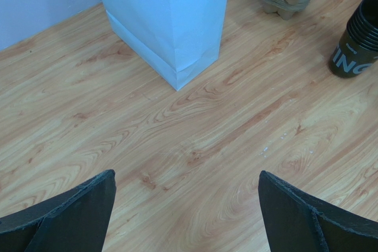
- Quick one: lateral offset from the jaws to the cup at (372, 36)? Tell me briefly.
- 28.7 centimeters right to line up with the cup at (372, 36).
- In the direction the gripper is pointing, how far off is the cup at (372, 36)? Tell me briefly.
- It's 30.9 centimeters.
